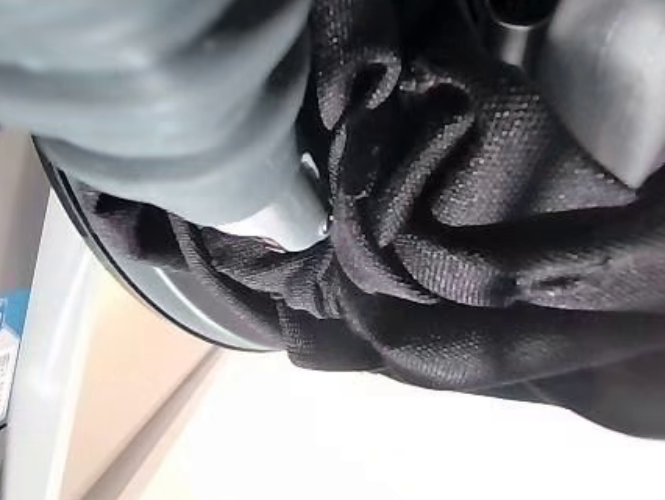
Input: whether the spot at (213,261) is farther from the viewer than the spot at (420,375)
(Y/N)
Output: Y
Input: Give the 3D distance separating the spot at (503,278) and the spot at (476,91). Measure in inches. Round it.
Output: 1
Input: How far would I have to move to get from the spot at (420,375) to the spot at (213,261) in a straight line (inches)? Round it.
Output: 2
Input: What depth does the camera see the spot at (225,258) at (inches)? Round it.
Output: 4
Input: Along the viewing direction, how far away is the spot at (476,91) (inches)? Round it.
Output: 3
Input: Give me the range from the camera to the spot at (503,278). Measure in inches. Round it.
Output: 3
